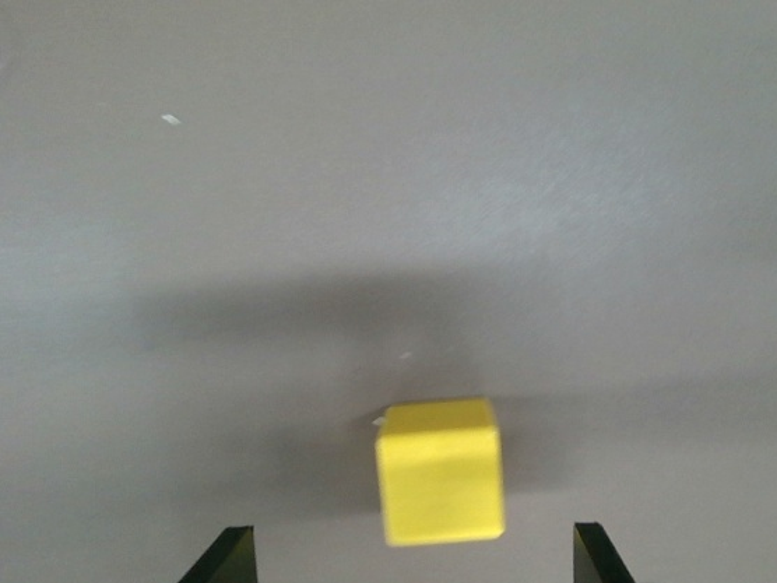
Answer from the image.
Hey, how wide's the yellow block at (436,448) (inches)? Roughly is fine. Answer: 2
